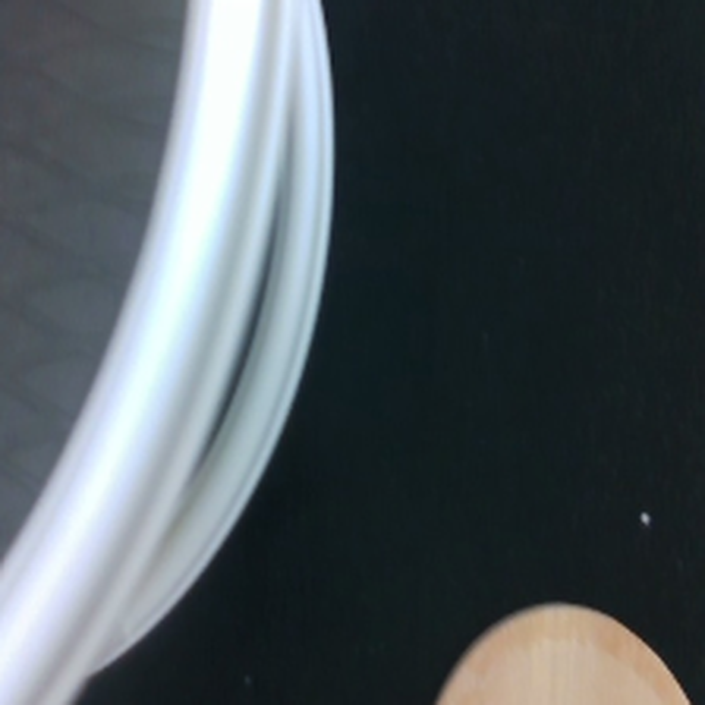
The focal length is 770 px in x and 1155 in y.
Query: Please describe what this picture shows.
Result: The picture shows a glossy white curved band on the left, with a grey area to its left, and part of a rounded, light brown, wood-like object at the bottom right against a dark surface.
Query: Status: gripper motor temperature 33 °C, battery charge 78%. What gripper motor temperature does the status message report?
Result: The reported gripper motor temperature is 33 °C.
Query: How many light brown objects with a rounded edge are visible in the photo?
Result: There is one light brown object with a rounded edge.
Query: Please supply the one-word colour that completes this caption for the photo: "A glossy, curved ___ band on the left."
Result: White
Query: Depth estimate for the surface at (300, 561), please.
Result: The distance between the camera and the surface at (300, 561) comes out to 323 millimeters.
